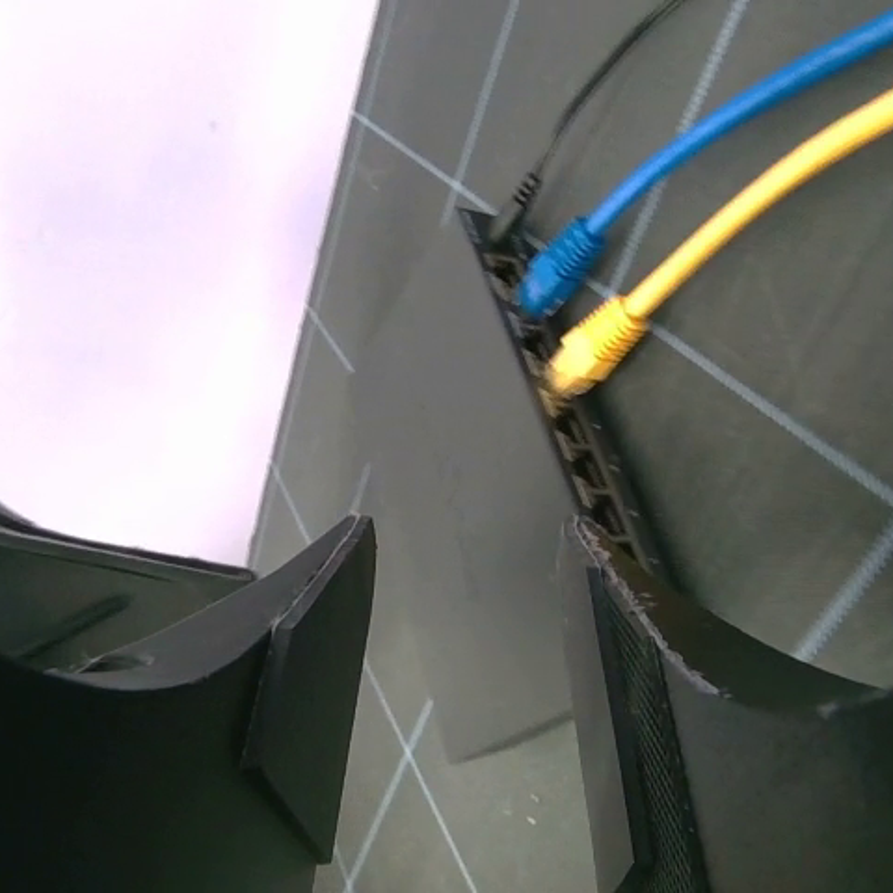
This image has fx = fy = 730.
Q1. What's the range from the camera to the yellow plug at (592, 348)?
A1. 19.9 centimetres

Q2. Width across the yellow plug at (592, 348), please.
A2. 1.7 centimetres

